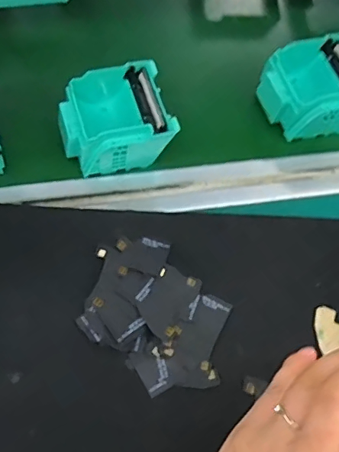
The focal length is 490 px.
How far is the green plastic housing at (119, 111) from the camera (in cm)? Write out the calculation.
Edges: (63, 148), (179, 123)
Real size ≈ 9.1 cm
Size in pixels = √((179 - 63)² + (148 - 123)²) = 119 px
Depth = focal length · real size / size in pixels = 490 · 9.1 / 119 = 37.5 cm
